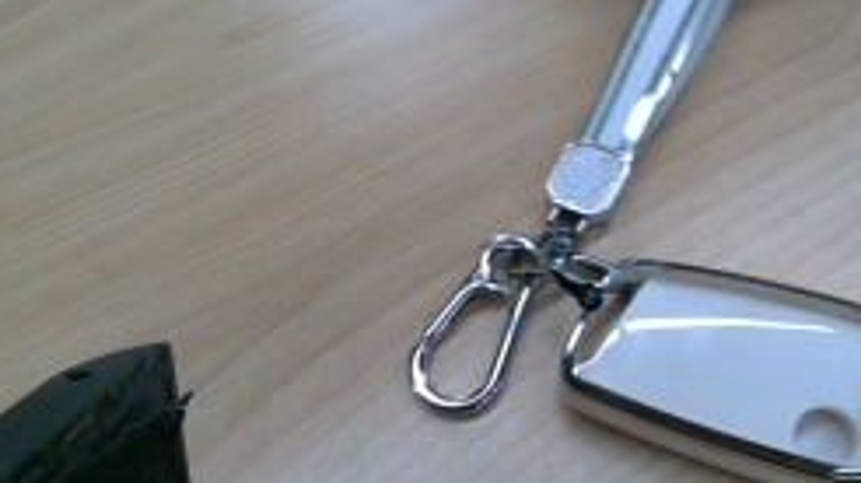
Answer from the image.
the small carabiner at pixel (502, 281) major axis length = 5 centimeters
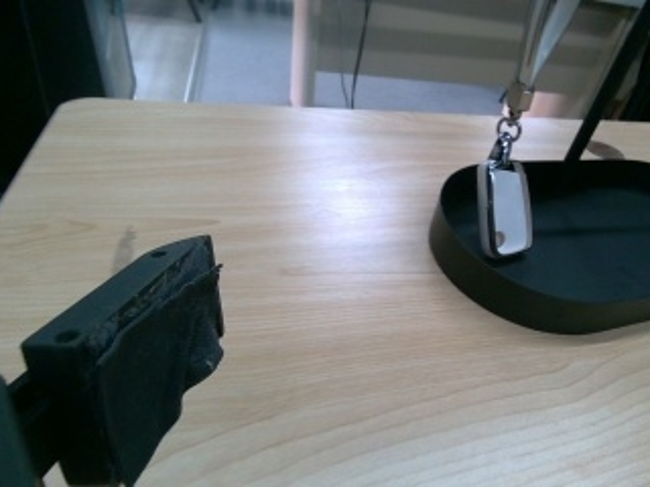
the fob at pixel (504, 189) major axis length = 6 centimeters
